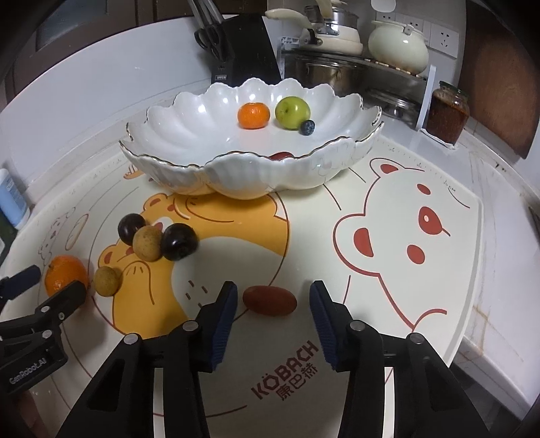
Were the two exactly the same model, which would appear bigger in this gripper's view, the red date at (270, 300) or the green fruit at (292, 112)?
The red date

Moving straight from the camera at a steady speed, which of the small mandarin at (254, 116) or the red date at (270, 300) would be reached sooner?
The red date

